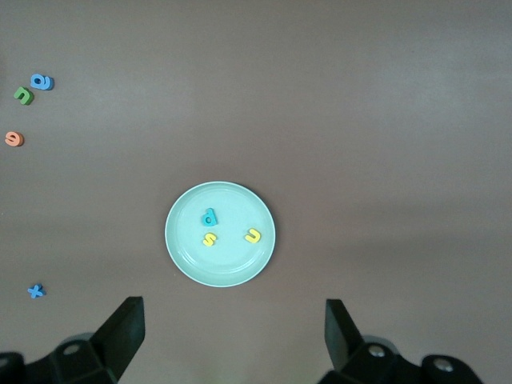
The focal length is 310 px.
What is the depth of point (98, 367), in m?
0.10
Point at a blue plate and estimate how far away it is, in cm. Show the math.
Location: (225, 259)
Edges: (165, 234), (274, 234)
Span in the image = 274 − 165 = 109 px
Real span ≈ 19.9 cm
Depth = focal length × real span / span in the image = 310 × 19.9 / 109 = 56.6 cm
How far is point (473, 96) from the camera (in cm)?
53.1
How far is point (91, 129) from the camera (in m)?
0.55
